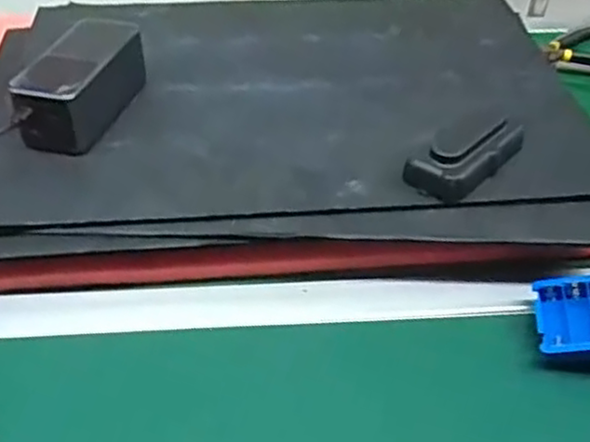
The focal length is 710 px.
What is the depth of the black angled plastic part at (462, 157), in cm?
52.2
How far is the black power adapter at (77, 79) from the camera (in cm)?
56.1
